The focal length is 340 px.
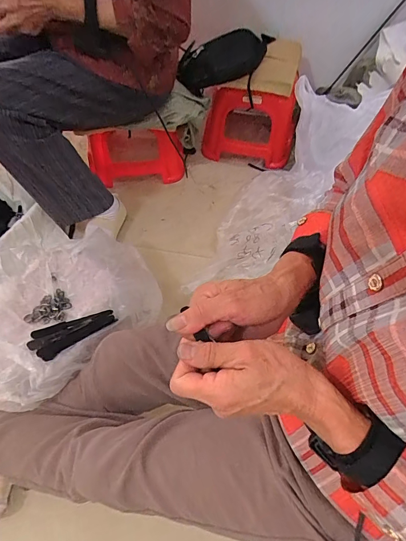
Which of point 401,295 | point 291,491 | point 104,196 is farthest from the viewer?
point 104,196

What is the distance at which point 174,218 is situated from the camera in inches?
43.64

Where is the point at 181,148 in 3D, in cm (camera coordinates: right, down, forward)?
(-8.0, -44.6, 125.0)

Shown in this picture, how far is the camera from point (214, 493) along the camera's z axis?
411 mm

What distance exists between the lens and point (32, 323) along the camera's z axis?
2.154 feet

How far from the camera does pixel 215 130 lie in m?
1.246

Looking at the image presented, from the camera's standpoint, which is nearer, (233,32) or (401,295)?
(401,295)

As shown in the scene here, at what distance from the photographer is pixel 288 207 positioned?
1.028 metres

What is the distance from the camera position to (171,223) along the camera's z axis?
109.2 centimetres

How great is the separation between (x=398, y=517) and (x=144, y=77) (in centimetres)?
91.8

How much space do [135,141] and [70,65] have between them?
1.635 ft

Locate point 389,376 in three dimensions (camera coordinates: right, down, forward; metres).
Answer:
(0.120, 0.069, 0.220)

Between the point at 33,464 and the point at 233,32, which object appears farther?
the point at 233,32

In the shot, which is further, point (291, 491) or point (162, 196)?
point (162, 196)

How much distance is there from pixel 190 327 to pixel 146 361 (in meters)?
0.278

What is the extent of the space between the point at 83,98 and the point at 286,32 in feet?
2.997

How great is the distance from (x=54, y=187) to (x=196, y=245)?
0.420 m

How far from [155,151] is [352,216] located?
1.146 meters

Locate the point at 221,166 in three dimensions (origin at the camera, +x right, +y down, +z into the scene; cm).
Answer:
(6.9, -38.8, 126.6)

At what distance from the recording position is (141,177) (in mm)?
1159

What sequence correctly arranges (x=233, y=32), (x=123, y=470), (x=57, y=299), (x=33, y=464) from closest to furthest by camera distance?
(x=123, y=470) < (x=33, y=464) < (x=57, y=299) < (x=233, y=32)

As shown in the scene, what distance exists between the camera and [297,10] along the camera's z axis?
4.122ft

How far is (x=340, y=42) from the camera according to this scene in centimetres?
136.2
